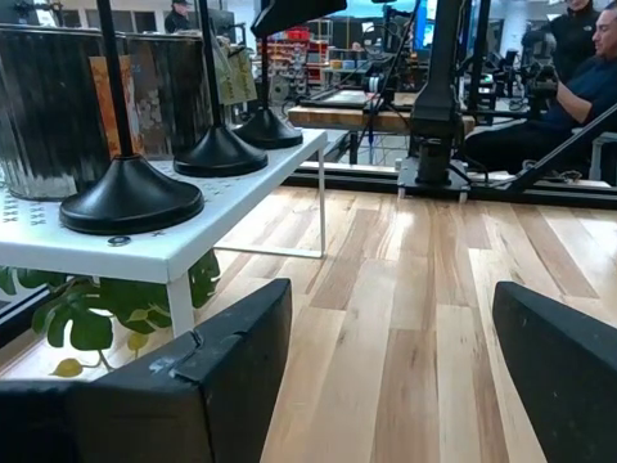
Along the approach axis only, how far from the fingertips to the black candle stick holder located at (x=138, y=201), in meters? 0.114 meters.
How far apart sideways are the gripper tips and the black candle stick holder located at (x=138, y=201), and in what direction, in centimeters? Left by 12.7 centimeters.
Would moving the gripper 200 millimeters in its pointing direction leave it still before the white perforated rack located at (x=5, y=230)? No.
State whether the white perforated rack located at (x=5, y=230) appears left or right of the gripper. Left.
